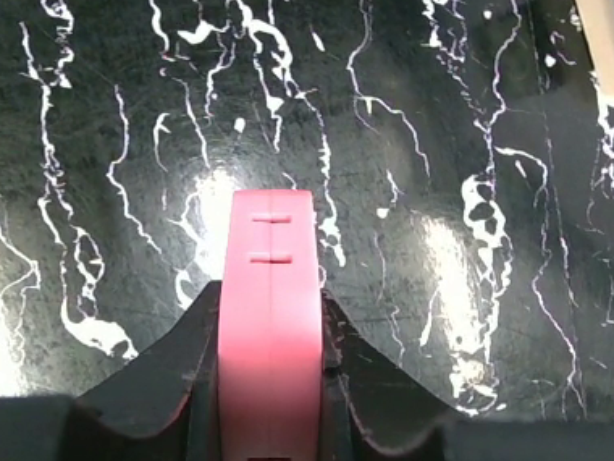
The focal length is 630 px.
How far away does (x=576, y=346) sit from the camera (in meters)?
0.394

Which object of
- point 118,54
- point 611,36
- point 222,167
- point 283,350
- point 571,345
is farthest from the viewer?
point 571,345

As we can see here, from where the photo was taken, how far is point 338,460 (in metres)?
0.075

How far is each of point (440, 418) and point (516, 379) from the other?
0.331 meters

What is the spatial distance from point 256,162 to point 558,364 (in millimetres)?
226

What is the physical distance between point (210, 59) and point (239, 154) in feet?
0.159

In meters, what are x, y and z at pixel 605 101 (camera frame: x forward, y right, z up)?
(0.384, 0.180, 0.078)

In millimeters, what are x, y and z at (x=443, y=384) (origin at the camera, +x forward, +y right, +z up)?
(365, 78, -88)

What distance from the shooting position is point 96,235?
0.294 meters

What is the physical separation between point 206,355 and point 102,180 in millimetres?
214

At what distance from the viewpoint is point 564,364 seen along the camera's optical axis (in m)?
0.393

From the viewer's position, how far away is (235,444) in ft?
0.341

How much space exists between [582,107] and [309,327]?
1.097 feet

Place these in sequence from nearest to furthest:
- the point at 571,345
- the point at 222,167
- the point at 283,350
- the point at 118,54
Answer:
the point at 283,350 < the point at 118,54 < the point at 222,167 < the point at 571,345

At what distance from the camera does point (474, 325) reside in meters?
0.368

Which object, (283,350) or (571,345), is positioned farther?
(571,345)

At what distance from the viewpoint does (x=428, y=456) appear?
0.139ft

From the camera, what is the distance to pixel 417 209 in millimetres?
349

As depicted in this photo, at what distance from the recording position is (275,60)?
31.5 centimetres

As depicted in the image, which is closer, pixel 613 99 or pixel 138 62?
pixel 138 62

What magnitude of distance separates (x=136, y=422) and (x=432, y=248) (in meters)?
0.298

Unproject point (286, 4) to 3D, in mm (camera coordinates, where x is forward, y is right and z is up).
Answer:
(314, -10, 113)

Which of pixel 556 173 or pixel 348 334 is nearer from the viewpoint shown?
pixel 348 334
